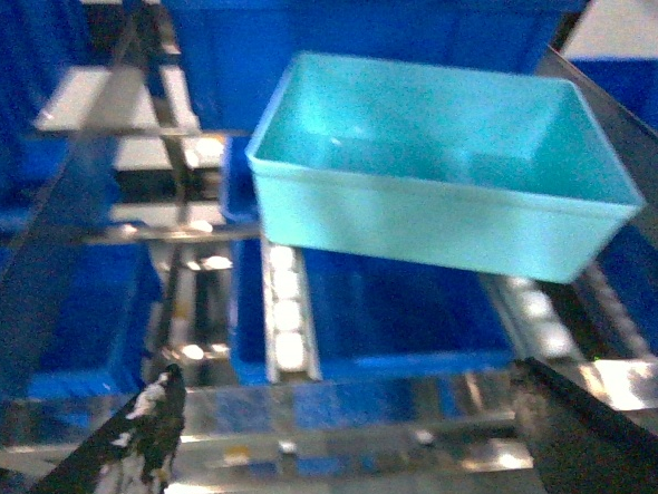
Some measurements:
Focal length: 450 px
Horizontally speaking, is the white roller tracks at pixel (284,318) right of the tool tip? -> No.
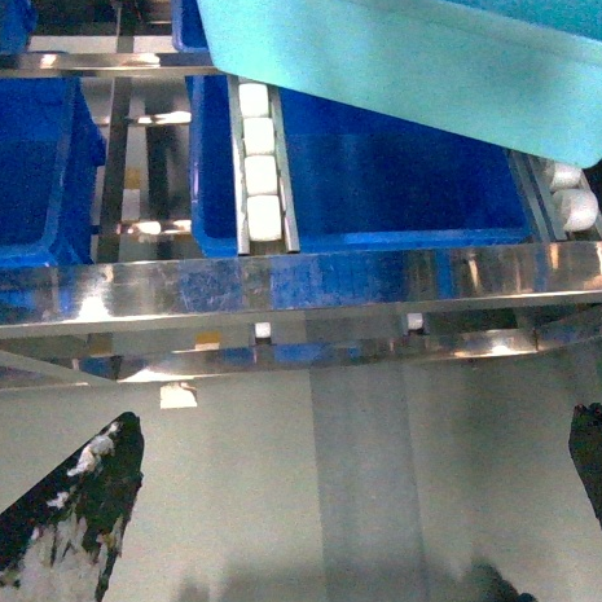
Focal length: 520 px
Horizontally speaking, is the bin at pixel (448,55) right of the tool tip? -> Yes.
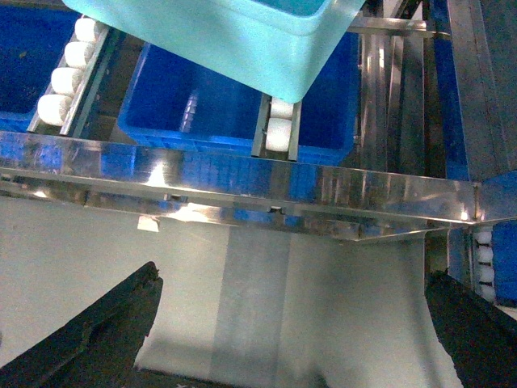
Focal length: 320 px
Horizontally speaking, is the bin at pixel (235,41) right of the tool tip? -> No.
